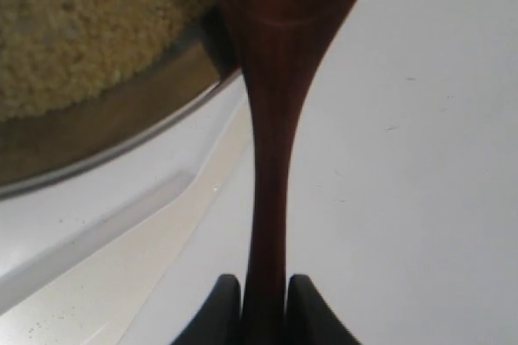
side offset from the gripper to the wooden spoon at pixel (270, 192) - Right: 0.2 cm
left or right from the gripper to the millet at pixel (66, 43) - Left
approach-axis distance from the gripper tips to the white tray at pixel (424, 174) - 27.1 cm
hand move to the metal bowl at pixel (101, 144) - Left: 3.2 cm, up: 5.0 cm and back: 1.7 cm
side offset from the gripper to the white tray at pixel (424, 174) - Right: 14.9 cm
